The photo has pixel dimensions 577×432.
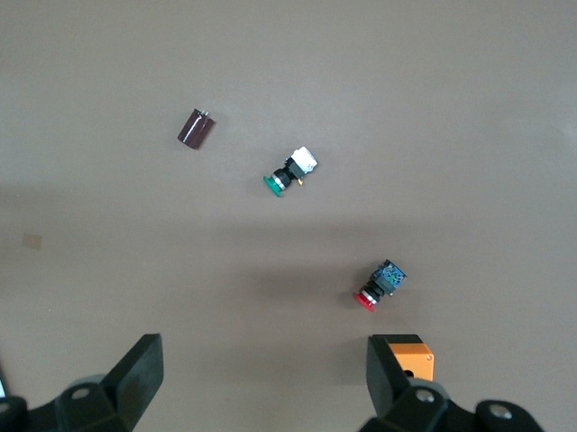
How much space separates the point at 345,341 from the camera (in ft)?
1.867

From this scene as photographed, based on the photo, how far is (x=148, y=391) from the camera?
133 millimetres

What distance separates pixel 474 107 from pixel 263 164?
1.068ft

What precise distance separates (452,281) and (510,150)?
0.219 metres

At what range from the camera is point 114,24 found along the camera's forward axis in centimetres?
50.0

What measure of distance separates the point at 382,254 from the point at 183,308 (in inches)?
13.00

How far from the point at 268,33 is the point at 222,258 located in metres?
0.343

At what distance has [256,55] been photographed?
505 mm

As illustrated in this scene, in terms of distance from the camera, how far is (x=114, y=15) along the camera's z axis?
0.498 metres

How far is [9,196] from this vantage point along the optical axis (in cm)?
53.7

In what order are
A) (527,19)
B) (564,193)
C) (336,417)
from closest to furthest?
(527,19), (564,193), (336,417)

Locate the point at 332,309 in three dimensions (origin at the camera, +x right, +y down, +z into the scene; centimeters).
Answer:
(6.7, 14.8, 56.1)

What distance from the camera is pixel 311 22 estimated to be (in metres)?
0.498

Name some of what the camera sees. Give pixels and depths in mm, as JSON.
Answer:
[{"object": "orange box", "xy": [406, 351], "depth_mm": 519}]

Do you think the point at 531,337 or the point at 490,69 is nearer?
the point at 490,69

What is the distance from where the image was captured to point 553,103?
51.3 cm

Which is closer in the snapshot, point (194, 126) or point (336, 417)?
point (194, 126)

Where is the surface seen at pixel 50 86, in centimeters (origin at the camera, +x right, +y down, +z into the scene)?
(-35.8, -19.4, 51.3)
